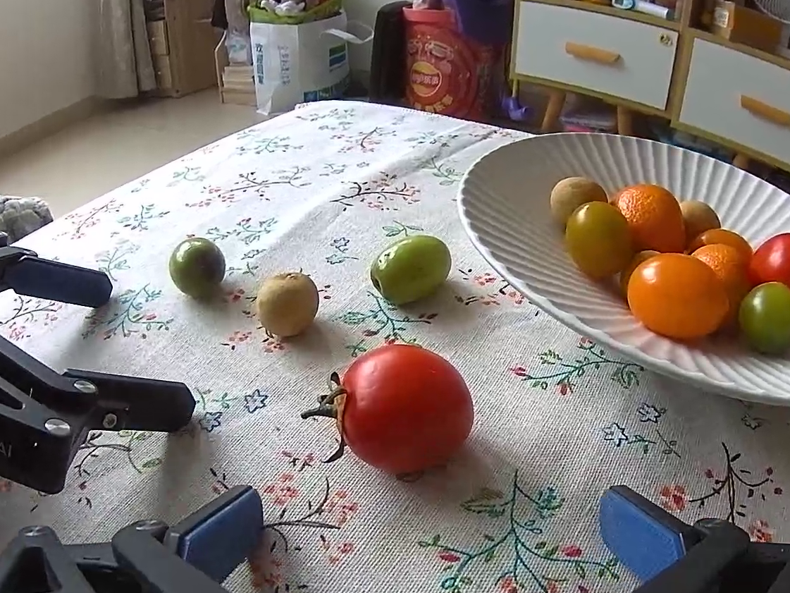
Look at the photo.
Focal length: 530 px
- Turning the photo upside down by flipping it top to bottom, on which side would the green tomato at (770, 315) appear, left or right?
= right
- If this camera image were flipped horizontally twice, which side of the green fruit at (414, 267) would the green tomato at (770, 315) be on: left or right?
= right
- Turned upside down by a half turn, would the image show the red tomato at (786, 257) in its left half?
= yes
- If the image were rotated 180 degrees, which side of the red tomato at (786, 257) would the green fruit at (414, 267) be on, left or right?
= right
